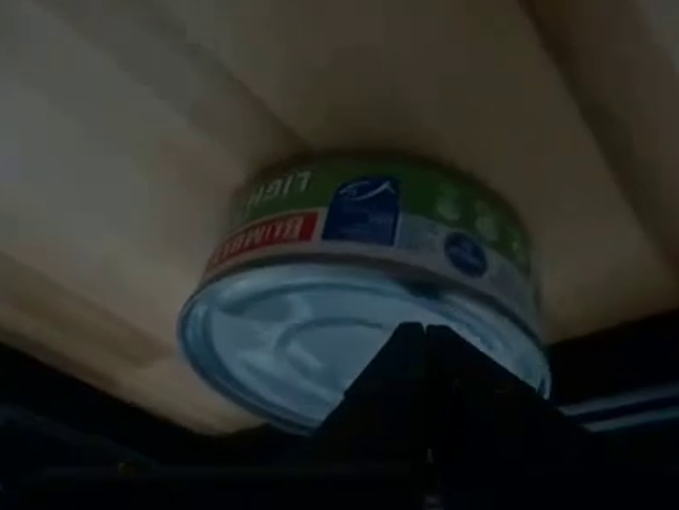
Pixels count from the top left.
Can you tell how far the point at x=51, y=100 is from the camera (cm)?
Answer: Roughly 13.5 cm
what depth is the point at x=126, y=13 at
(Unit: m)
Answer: Roughly 0.113 m
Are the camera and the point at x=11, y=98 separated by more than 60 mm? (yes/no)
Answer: Yes
